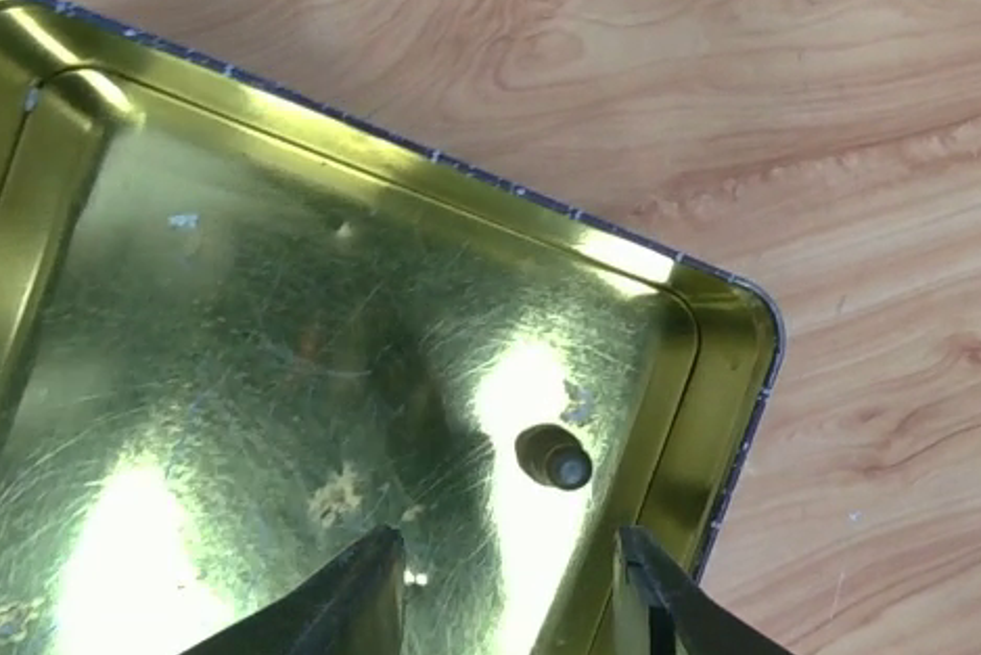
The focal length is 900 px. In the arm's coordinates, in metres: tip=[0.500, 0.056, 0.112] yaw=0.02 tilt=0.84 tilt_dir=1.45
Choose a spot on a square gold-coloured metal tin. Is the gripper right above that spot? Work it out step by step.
Square gold-coloured metal tin: pixel (210, 331)
Going straight down, the gripper lands at: (471, 496)
Offset right in the picture ~ -0.062 m
Offset up in the picture ~ 0.041 m
Picture right, in the arm's axes = (cos(yaw), sin(yaw)) = (cos(0.02), sin(0.02)) = (1.000, 0.020)
Picture up, in the arm's axes = (-sin(yaw), cos(yaw)) = (-0.020, 1.000)
Move = offset right * picture right + offset up * picture up = -0.062 * (1.000, 0.020) + 0.041 * (-0.020, 1.000) = (-0.063, 0.040) m
Target = tip + move = (0.500, 0.056) + (-0.063, 0.040) = (0.437, 0.096) m
Distance to move = sqrt((-0.063)**2 + 0.040**2) = 0.075 m
Lined up (within 0.02 m)? 0.075 >= 0.02, so no
